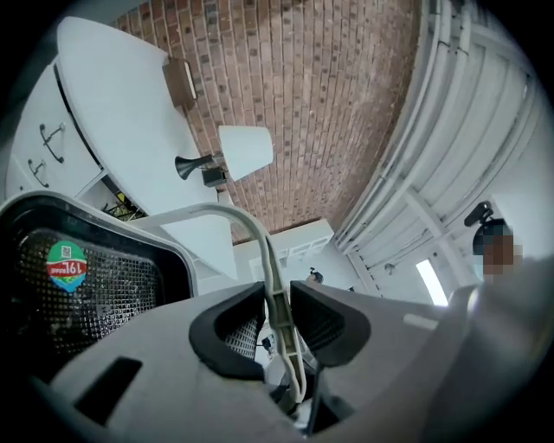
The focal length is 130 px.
### Not the pixel distance, the real one: how far is the handle seen at (279,302) from pixel (359,167)?
1.63m.

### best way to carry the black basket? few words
By its handle, kept level

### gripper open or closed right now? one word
Closed

### Distance of pixel (190,136) relative to pixel (332,210)?
1.81m.

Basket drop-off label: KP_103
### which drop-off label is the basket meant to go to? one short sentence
The basket goes to KP_103.

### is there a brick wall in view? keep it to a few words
Yes, a brick wall

### which one is more distant pixel (359,167) or the handle seen at (279,302)
Pixel (359,167).

